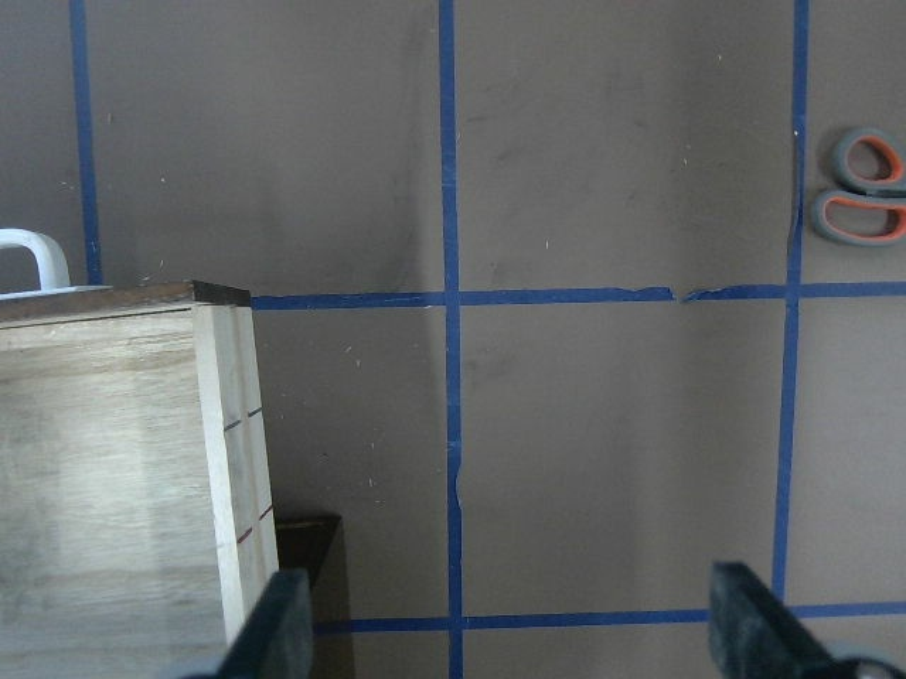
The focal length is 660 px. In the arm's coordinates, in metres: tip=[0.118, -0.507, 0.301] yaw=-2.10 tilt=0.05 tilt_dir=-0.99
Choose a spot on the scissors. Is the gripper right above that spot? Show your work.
Scissors: at (882, 194)
Going straight down, the gripper lands at: (466, 399)
Error right in the picture ~ 0.287 m
Error up in the picture ~ 0.134 m
Picture right, in the arm's axes = (cos(yaw), sin(yaw)) = (cos(-2.10), sin(-2.10)) = (-0.505, -0.863)
Picture up, in the arm's axes = (-sin(yaw), cos(yaw)) = (0.863, -0.505)
Move = error right * picture right + error up * picture up = 0.287 * (-0.505, -0.863) + 0.134 * (0.863, -0.505) = (-0.029, -0.315) m
Target = tip + move = (0.118, -0.507) + (-0.029, -0.315) = (0.089, -0.822) m
Distance to move = sqrt((-0.029)**2 + (-0.315)**2) = 0.316 m
Lined up (within 0.02 m)? 0.316 >= 0.02, so no
